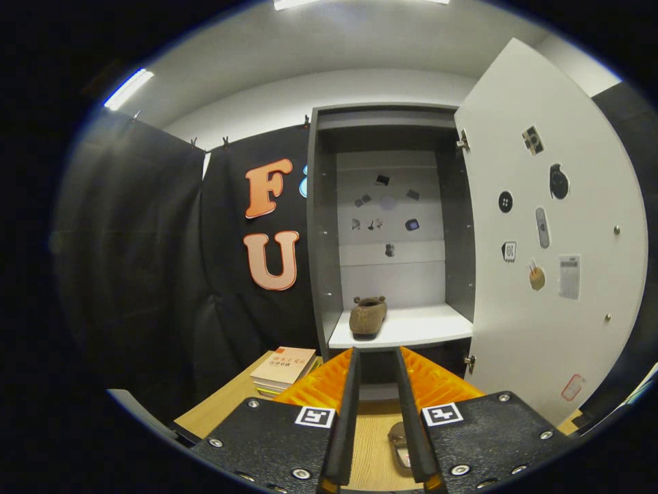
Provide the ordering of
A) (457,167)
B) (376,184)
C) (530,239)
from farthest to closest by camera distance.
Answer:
(376,184) → (457,167) → (530,239)

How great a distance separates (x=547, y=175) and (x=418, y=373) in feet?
0.922

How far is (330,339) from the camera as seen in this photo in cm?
46.5

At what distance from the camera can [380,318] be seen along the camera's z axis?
1.547 ft

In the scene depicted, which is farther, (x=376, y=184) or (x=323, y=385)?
(x=376, y=184)

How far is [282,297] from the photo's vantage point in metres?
0.959

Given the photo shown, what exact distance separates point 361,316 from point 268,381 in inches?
16.48

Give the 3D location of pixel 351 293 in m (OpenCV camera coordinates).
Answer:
(0.069, 0.173, 0.708)

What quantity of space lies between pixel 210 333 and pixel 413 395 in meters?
1.206

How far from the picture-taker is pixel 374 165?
27.77 inches

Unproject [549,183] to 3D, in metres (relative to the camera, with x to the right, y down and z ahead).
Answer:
(0.248, -0.093, 0.155)

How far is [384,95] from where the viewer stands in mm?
1001

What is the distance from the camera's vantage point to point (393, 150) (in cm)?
68.9

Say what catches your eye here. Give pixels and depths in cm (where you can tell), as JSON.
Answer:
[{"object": "brown slipper", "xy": [367, 315], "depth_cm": 44.3}, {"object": "wooden table", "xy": [223, 407]}, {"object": "grey shoe cabinet", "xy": [322, 226], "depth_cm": 50.5}, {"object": "white shelf", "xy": [422, 325], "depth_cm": 48.6}]

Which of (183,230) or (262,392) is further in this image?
(183,230)

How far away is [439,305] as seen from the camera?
2.045 ft

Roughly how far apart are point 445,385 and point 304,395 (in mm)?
67

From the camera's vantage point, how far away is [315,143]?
44.5 centimetres
